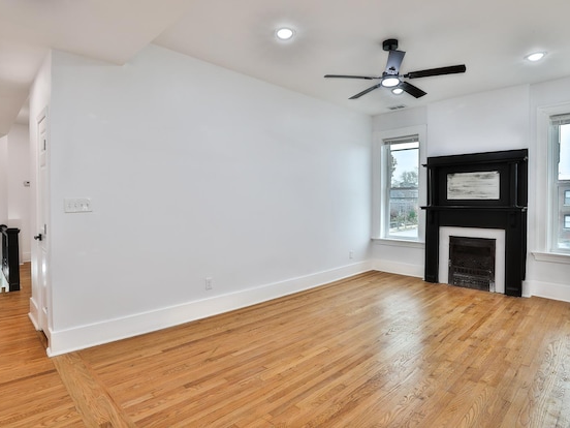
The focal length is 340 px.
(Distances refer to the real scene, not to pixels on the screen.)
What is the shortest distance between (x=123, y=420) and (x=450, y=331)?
2.92 meters

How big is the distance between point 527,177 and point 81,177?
5.27 metres

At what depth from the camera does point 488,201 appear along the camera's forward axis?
4824 mm

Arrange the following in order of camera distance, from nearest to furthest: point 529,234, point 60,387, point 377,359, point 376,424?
point 376,424 → point 60,387 → point 377,359 → point 529,234

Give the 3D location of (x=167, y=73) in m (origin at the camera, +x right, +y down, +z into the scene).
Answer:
(-1.17, -1.40, 3.37)

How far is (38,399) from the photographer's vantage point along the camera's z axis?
2161 mm

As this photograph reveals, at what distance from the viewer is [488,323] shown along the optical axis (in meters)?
3.58

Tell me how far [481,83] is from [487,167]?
116 cm

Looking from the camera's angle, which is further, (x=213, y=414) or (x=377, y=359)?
(x=377, y=359)

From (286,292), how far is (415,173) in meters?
3.03

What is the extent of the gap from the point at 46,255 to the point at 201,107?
2053 millimetres

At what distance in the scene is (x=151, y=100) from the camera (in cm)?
327

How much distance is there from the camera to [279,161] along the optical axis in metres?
4.53

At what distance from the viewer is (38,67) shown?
308 cm

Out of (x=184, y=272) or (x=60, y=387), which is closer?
(x=60, y=387)

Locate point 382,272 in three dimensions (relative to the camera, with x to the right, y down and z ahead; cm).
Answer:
(172, 103, 599)

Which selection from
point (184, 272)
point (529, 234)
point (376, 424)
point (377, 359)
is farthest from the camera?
point (529, 234)

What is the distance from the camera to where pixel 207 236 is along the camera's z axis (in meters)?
3.73

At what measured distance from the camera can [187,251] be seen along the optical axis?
3.57 m

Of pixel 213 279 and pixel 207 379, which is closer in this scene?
pixel 207 379

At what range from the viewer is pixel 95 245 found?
2986 millimetres

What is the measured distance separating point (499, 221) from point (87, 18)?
17.0 ft

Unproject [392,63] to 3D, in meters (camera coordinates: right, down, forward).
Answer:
(1.01, -1.41, 3.19)
